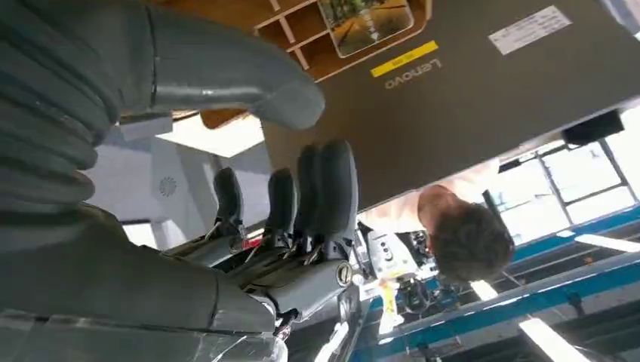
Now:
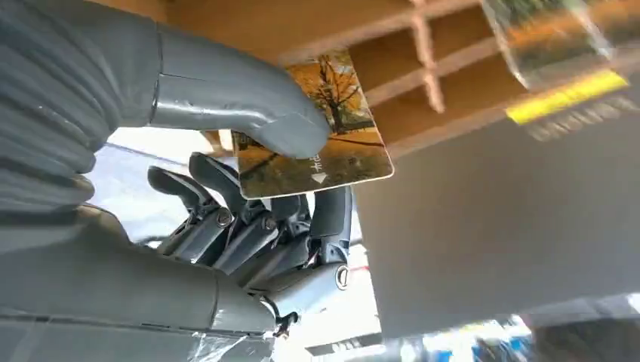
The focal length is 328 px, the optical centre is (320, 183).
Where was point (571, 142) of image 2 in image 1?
[409, 91]
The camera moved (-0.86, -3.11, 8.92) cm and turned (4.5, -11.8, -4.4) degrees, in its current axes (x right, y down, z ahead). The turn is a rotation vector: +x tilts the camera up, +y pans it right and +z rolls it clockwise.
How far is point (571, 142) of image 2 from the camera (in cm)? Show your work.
In image 1: (409, 91)
Lens distortion: small
With the camera's turn undone = (409, 91) rotated by (-4.5, 11.8, 4.4) degrees = (491, 122)
Shift in x = 491 - 571 = -80 px
Pixels from centre = 491 - 320 = 171 px
Depth = (focal length · move right - pixels from centre · move ahead) / shift = (328 · (-0.86) - 171 · 8.92) / (-80) = (-282.08 - 1525.32) / (-80) = -1807.4 / (-80) = 22.6 cm
